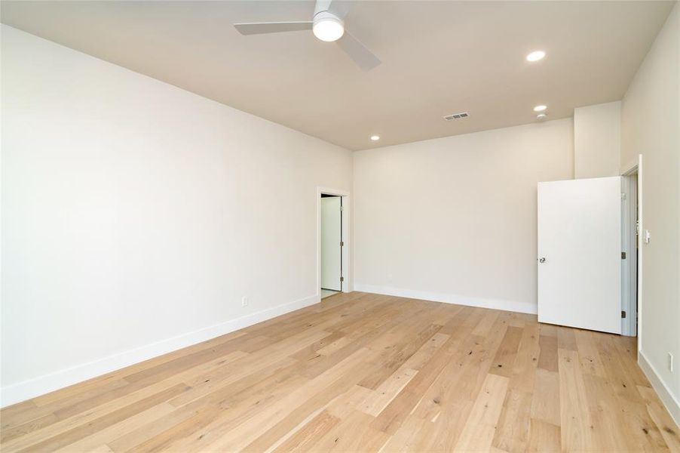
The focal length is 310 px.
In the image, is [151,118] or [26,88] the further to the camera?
[151,118]

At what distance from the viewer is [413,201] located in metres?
5.84

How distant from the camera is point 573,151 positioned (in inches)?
175

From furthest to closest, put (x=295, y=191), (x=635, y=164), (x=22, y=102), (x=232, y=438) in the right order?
1. (x=295, y=191)
2. (x=635, y=164)
3. (x=22, y=102)
4. (x=232, y=438)

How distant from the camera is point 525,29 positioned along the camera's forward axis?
2453mm

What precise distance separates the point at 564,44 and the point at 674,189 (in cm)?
144

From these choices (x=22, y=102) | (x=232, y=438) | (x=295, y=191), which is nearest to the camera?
(x=232, y=438)

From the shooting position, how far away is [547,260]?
4.27m

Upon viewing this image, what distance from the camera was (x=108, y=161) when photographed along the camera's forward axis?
296cm

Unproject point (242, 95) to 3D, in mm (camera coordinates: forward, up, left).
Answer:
(3674, 1560, 1165)

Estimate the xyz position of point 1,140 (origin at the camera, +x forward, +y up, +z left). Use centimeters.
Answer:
(239, 67, 263)

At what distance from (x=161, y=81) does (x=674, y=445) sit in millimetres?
5138

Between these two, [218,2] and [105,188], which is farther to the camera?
[105,188]

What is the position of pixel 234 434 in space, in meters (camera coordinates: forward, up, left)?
(2.05, -1.38, 0.70)

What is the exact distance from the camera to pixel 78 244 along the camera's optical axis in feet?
9.09

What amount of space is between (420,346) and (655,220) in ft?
7.95

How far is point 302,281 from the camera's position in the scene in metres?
5.20

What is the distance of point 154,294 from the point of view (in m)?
3.28

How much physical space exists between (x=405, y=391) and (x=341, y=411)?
1.94ft

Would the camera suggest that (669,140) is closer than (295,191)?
Yes

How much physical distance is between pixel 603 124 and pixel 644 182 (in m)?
1.54

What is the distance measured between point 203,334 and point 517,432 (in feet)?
10.7

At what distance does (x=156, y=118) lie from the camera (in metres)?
3.30
